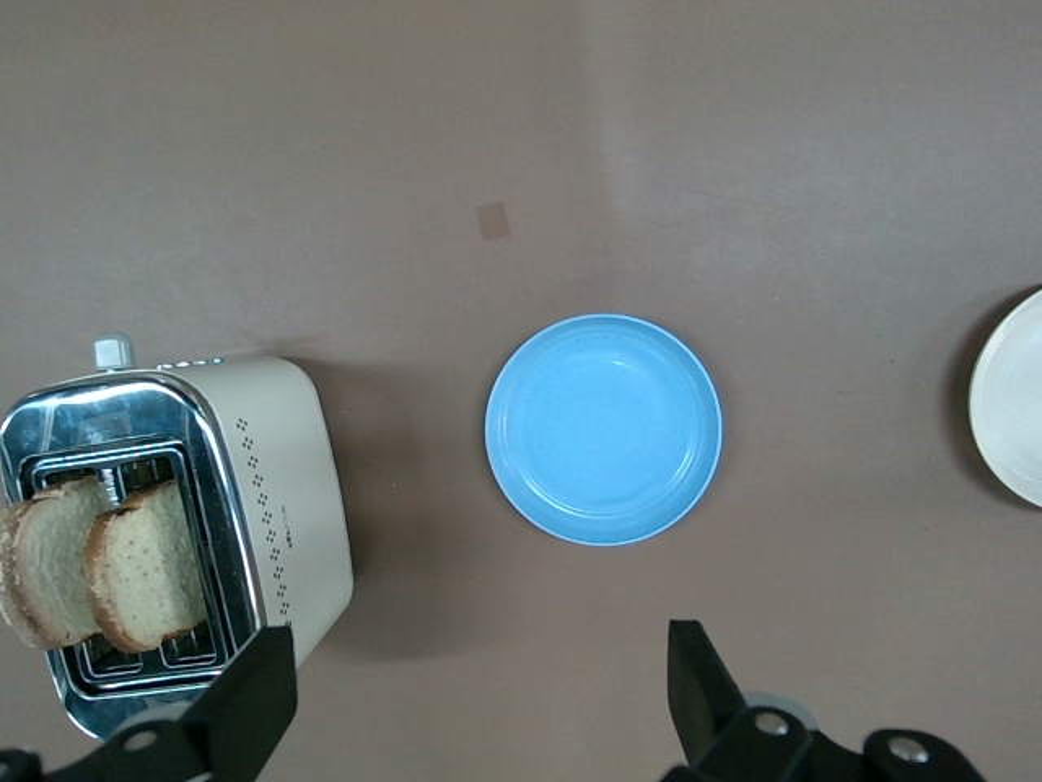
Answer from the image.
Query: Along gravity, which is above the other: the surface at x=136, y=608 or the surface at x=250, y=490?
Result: The surface at x=136, y=608.
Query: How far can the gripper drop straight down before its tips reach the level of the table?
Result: About 398 mm.
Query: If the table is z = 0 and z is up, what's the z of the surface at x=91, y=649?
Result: About 173 mm.
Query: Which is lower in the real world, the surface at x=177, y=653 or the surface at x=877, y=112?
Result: The surface at x=877, y=112.
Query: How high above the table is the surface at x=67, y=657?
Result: About 179 mm.
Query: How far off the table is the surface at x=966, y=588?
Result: About 0 mm.
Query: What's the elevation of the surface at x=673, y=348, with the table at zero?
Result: About 18 mm.
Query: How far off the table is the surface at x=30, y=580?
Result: About 218 mm.
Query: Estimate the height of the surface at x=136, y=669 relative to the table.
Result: About 172 mm.
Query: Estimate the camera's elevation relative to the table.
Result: About 553 mm.
